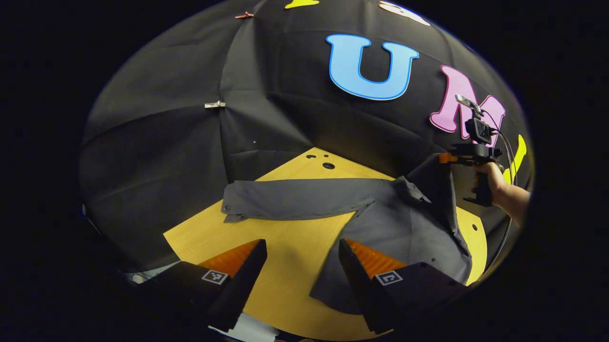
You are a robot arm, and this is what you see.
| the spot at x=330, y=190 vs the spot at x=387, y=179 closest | the spot at x=330, y=190 |
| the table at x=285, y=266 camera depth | 24.9 cm |
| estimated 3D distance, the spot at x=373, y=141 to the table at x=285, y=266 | 58.9 cm |
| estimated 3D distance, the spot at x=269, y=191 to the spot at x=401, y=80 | 61.4 cm |
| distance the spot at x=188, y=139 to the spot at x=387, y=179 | 92.4 cm |
